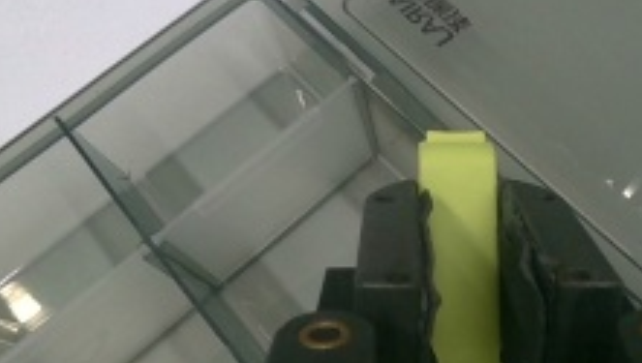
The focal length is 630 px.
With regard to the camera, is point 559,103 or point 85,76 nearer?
point 559,103

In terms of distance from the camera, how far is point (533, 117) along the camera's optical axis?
183 millimetres

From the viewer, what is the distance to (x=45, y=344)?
0.492 ft

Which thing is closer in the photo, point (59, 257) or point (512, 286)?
point (512, 286)

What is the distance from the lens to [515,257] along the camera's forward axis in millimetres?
81

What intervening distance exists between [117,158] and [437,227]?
12.7cm

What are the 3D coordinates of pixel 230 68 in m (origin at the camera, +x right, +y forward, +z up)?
(-0.026, 0.196, 0.034)

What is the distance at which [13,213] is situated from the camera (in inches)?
7.18

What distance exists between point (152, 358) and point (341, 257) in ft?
0.19

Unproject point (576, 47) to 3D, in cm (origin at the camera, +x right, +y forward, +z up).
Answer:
(8.0, 19.1, 4.2)

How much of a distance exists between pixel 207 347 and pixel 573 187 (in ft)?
0.37

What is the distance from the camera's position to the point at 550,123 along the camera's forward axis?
0.596 ft

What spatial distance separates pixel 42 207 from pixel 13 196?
0.01m

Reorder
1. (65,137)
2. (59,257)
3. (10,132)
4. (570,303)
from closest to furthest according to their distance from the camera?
(570,303), (65,137), (59,257), (10,132)

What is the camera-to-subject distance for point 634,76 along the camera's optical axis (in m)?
0.18

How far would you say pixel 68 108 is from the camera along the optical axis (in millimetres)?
172

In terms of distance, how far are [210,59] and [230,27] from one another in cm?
1.1

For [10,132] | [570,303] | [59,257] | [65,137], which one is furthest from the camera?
[10,132]

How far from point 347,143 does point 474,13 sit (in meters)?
0.07

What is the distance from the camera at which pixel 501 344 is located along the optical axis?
86mm

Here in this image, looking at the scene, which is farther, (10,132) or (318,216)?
(10,132)

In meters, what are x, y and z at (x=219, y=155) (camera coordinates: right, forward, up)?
(-0.031, 0.205, 0.008)

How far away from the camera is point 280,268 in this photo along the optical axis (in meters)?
0.18
